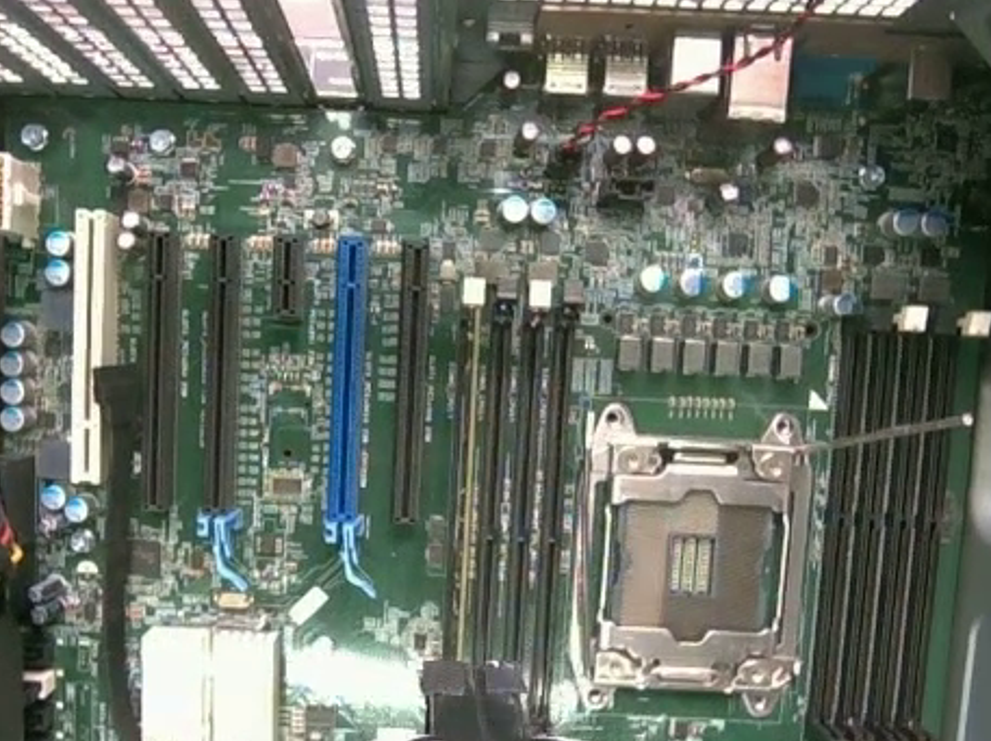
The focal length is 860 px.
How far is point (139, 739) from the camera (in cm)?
28.8
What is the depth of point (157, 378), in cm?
27.4
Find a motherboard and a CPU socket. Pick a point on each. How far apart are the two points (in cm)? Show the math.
Motherboard: at (504, 386), depth ≈ 27.9 cm
CPU socket: at (692, 531), depth ≈ 28.2 cm
Difference in the image plane ≈ 7.9 cm
Depth difference = 28.2 − 27.9 = 0.3 cm
Distance = √(difference in the image plane² + depth difference²) = √(7.9² + 0.3²) = 7.9 cm
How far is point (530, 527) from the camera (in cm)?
28.3
